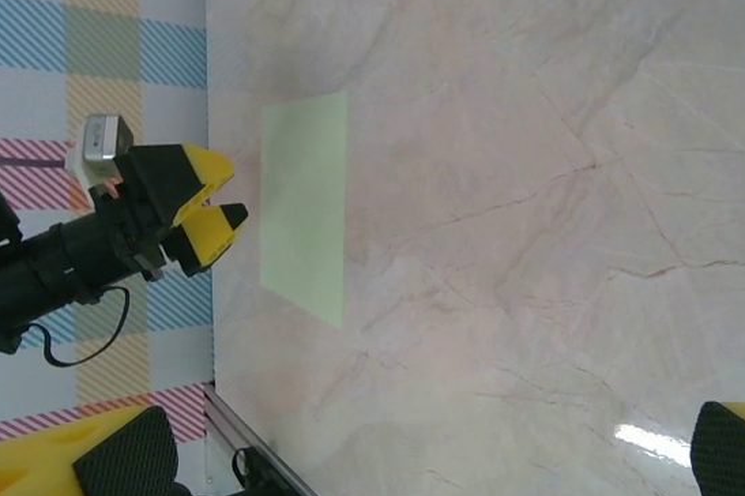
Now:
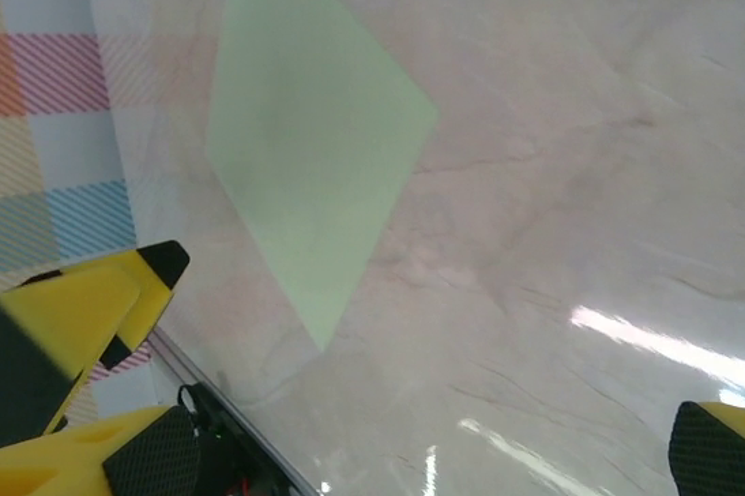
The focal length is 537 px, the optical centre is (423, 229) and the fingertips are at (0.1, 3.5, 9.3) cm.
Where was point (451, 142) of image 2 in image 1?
[475, 196]
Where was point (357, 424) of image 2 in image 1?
[395, 449]
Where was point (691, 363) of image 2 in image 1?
[635, 331]
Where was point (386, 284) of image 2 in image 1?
[425, 314]
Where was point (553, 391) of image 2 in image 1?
[547, 376]
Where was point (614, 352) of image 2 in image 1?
[586, 333]
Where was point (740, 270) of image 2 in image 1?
[655, 256]
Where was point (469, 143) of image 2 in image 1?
[487, 196]
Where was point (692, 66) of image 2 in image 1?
[618, 129]
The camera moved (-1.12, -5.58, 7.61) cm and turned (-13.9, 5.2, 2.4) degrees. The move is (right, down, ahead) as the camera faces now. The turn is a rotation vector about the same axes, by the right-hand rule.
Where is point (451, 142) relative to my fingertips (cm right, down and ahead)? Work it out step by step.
In image 1: (475, 196)
Lens distortion: small
With the camera's turn undone = (475, 196) rotated by (13.9, -5.2, -2.4) degrees = (423, 60)
Parallax in y = 60 - 142 = -82 px
Pixels from centre = 60 - 229 = -169 px
Depth = (focal length × move down - pixels from centre × move ahead) / parallax = (537 × (-5.58) - (-169) × 7.61) / (-82) = (-2996.46 - (-1286.09)) / (-82) = -1710.37 / (-82) = 20.9 cm
Right of the camera = (x - centre x) × depth / focal length = (451 - 423) × 20.9 / 537 = 1.1 cm
Down from the camera = (y - centre y) × depth / focal length = (142 - 229) × 20.9 / 537 = -3.4 cm
From the fingertips = (right, down, depth) - fingertips = (1.1, -3.4, 20.9) - (0.1, 3.5, 9.3) = (1.0, -6.9, 11.6) cm
Is that point where the fingertips would close? no
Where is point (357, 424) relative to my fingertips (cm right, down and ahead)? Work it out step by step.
In image 1: (395, 449)
Lens distortion: small
With the camera's turn undone = (395, 449) rotated by (13.9, -5.2, -2.4) degrees = (355, 311)
Parallax in y = 311 - 424 = -113 px
Pixels from centre = 311 - 229 = 82 px
Depth = (focal length × move down - pixels from centre × move ahead) / parallax = (537 × (-5.58) - 82 × 7.61) / (-113) = (-2996.46 - 624.02) / (-113) = -3620.48 / (-113) = 32.0 cm
Right of the camera = (x - centre x) × depth / focal length = (357 - 423) × 32.0 / 537 = -3.9 cm
Down from the camera = (y - centre y) × depth / focal length = (424 - 229) × 32.0 / 537 = 11.6 cm
From the fingertips = (right, down, depth) - fingertips = (-3.9, 11.6, 32.0) - (0.1, 3.5, 9.3) = (-4.0, 8.1, 22.7) cm
Is that point where the fingertips would close? no
